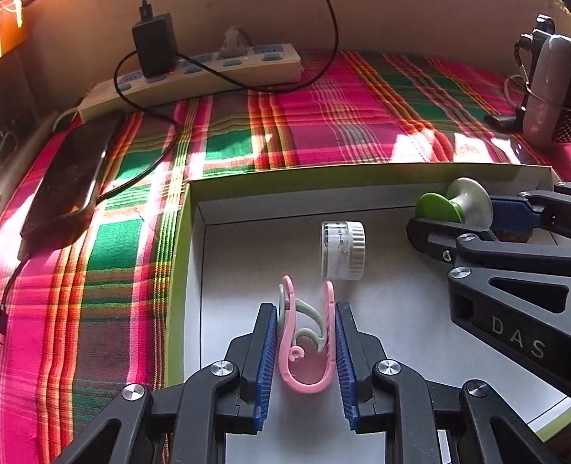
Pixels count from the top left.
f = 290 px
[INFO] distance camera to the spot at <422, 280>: 13.7 cm
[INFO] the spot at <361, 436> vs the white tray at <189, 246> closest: The spot at <361, 436>
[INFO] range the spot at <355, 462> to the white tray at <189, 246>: 11.8 cm
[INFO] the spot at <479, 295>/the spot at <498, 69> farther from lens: The spot at <498, 69>
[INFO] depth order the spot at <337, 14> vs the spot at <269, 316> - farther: The spot at <337, 14>
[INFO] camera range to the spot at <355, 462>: 8.8 cm
